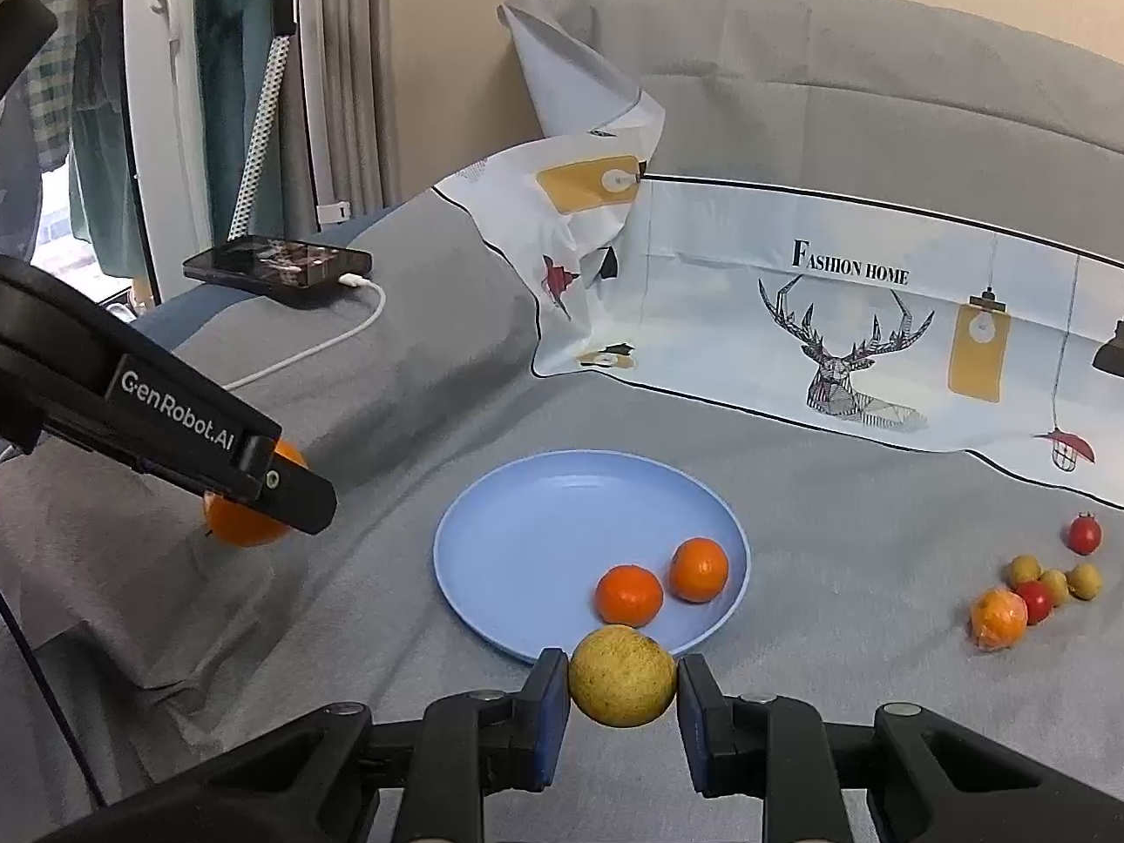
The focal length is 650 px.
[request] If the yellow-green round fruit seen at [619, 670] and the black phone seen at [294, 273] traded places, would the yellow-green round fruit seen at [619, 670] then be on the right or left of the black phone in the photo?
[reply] Left.
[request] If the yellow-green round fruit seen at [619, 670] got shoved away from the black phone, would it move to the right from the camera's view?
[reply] Yes.
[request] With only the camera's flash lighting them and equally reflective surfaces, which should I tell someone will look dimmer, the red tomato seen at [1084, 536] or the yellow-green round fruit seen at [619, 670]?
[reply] The red tomato.
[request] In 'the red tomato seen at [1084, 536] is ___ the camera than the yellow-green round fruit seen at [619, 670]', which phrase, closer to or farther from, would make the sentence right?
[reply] Farther from.
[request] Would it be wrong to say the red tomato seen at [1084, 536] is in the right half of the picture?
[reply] No.
